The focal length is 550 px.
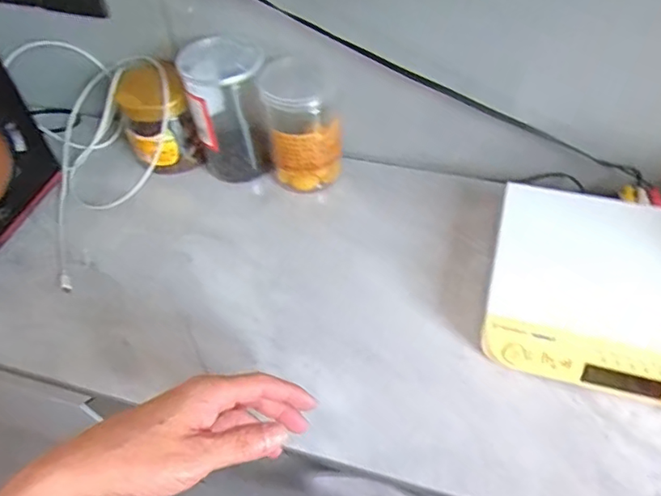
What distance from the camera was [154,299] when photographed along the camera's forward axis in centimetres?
53.8

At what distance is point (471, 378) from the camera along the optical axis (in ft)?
1.625

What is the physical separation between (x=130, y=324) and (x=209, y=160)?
22.3 centimetres

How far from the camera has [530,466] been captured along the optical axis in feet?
1.446

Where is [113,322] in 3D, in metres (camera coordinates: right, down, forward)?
(-0.209, 0.072, 0.535)

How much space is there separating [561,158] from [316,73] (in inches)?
12.47

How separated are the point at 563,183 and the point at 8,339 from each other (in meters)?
0.592

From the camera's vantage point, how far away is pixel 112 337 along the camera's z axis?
1.730ft

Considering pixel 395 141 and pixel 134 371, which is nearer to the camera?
pixel 134 371

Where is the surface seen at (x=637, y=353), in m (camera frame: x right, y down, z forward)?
(0.243, 0.083, 0.440)

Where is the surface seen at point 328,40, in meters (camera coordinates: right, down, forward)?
(-0.002, -0.212, 0.563)

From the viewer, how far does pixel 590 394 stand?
1.559 feet

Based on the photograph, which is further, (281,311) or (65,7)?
(65,7)

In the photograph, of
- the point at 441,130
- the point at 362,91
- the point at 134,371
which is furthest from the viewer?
the point at 441,130

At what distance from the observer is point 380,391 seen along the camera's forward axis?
1.602ft

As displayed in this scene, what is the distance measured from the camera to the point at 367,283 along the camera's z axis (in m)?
0.567

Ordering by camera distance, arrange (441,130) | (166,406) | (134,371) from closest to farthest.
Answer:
(166,406) → (134,371) → (441,130)

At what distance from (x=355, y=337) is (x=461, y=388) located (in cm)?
10.6

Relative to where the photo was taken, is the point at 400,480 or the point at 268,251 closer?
the point at 400,480

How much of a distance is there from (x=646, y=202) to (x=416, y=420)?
32.6 centimetres

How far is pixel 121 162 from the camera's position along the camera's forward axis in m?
0.675

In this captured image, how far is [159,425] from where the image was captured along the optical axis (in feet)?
1.097

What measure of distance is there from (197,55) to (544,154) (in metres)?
0.418
